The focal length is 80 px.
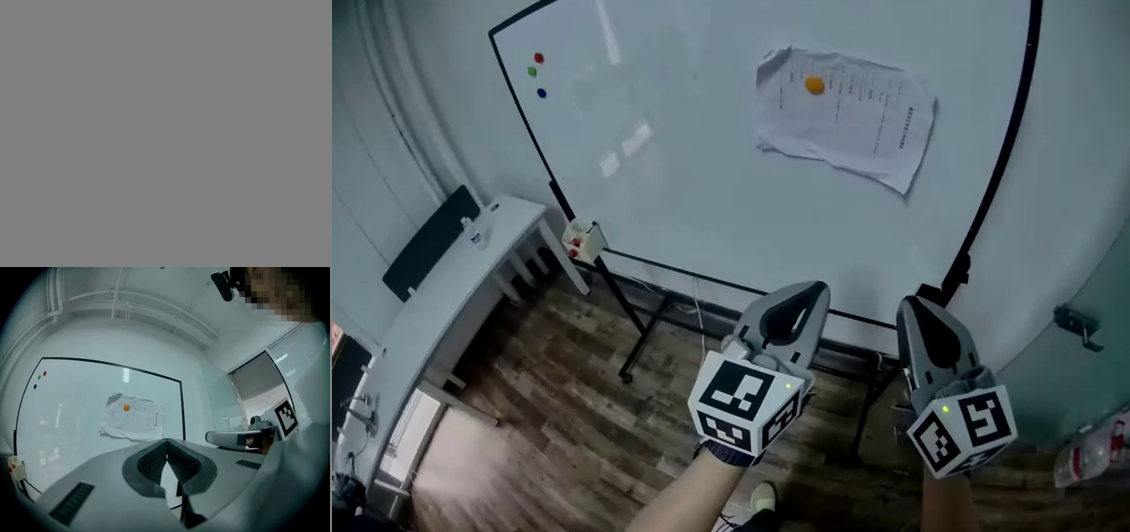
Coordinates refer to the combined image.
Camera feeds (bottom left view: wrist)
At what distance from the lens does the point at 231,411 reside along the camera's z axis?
87.9cm

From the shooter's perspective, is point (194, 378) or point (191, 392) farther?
point (194, 378)

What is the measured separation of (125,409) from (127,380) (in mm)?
164

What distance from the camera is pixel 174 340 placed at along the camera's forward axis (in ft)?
4.673

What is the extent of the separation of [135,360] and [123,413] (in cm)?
74.1

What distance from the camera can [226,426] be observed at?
744mm

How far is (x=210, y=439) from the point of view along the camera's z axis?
123 millimetres

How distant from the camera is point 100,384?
0.330 m

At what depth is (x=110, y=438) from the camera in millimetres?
278

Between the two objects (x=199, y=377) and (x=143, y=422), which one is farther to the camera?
(x=199, y=377)

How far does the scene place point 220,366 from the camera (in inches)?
55.94

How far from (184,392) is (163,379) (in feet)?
1.723

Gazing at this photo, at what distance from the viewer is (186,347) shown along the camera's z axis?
4.942 ft

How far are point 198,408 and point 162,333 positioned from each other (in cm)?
164.6

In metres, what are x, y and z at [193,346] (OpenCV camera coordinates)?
(0.734, -1.369, 1.726)

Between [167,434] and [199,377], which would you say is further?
[199,377]

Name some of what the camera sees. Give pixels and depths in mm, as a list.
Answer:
- sheet (133,417): 353 mm

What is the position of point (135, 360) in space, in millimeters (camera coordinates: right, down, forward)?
(-363, -466, 841)
